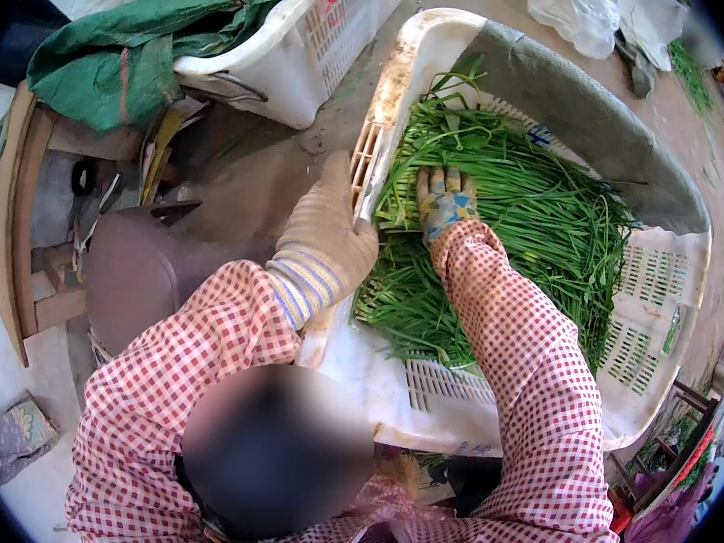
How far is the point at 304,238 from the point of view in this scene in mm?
202

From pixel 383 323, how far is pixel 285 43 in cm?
45.4

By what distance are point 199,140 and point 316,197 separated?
0.611m

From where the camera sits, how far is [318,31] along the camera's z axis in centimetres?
29.2

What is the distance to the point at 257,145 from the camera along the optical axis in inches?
22.61

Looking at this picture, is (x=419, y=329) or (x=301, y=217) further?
(x=419, y=329)

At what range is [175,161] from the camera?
1.935ft

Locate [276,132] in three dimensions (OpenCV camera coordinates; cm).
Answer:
(-19.8, -32.2, 56.5)

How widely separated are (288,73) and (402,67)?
8.76 inches

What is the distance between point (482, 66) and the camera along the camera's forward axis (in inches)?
9.53

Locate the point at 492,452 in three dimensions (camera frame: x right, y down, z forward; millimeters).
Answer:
(161, 222, 259)

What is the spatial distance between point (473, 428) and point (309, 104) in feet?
1.995

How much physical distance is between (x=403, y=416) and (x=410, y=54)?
0.380 metres

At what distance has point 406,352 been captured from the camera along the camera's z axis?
0.464 metres

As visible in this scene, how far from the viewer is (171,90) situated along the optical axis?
23.1 cm

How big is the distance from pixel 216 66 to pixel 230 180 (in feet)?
1.368

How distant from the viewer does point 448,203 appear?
359mm

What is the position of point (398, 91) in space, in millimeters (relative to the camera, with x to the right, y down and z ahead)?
(33, -161, 209)

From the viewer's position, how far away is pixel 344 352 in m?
0.381
